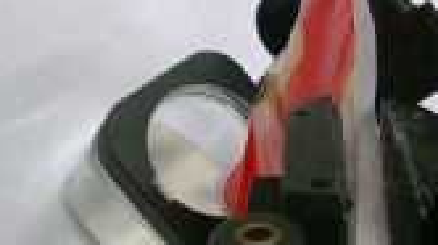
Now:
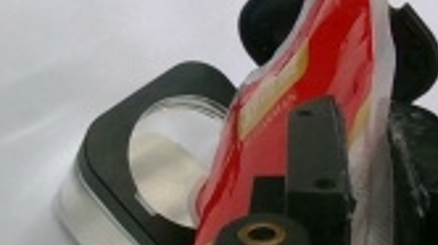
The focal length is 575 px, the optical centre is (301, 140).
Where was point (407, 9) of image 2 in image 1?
[428, 6]
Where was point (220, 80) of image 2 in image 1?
[235, 70]
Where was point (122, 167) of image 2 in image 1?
[141, 152]
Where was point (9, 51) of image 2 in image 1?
[20, 35]
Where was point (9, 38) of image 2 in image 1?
[20, 22]
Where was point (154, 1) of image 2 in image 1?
out of view
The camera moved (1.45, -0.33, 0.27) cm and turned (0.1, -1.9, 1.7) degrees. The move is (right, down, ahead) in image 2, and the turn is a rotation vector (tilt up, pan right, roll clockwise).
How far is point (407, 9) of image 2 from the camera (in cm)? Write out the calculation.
Match in image 1: (428, 6)
Lens distortion: small
Corrected for the turn = (428, 6) rotated by (-0.1, 1.9, -1.7) degrees = (444, 2)
Disparity in x = 444 - 407 = 37 px
Pixels from centre = 444 - 301 = 143 px
Depth = (focal length × move right - pixels from centre × move ahead) / disparity = (575 × 1.45 - 143 × 0.27) / 37 = (833.75 - 38.61) / 37 = 795.14 / 37 = 21.5 cm
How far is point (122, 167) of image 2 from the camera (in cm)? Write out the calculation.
Match in image 1: (141, 152)
Lens distortion: small
Corrected for the turn = (141, 152) rotated by (-0.1, 1.9, -1.7) degrees = (162, 157)
Disparity in x = 162 - 122 = 40 px
Pixels from centre = 162 - 301 = -139 px
Depth = (focal length × move right - pixels from centre × move ahead) / disparity = (575 × 1.45 - (-139) × 0.27) / 40 = (833.75 - (-37.53)) / 40 = 871.28 / 40 = 21.8 cm
